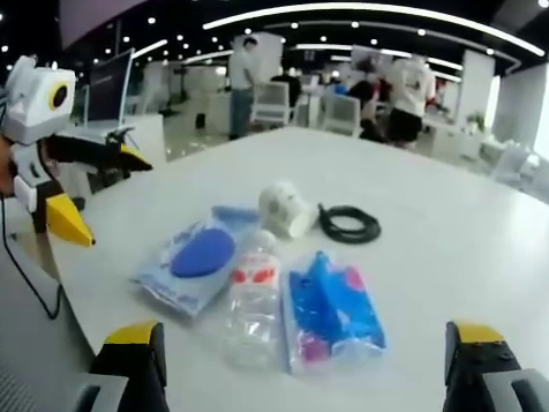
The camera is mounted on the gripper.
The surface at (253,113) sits 3.01m from the camera.
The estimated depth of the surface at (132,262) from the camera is 0.33m.
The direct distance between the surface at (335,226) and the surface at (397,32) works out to 5.85m.
